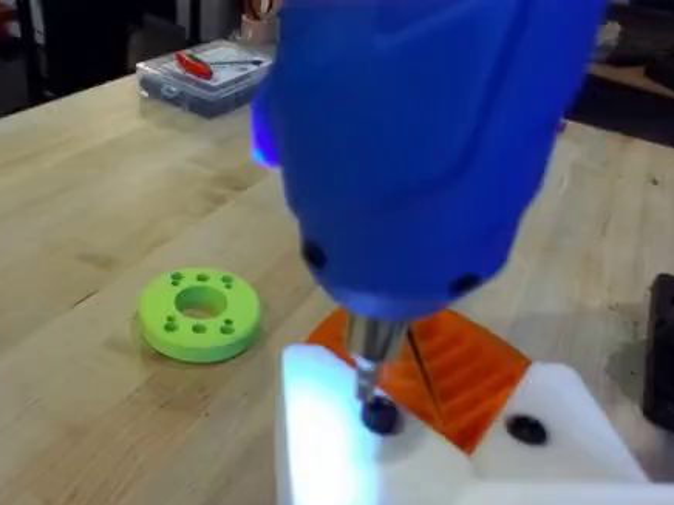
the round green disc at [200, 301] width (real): 8.6 cm
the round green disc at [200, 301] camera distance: 42.8 cm
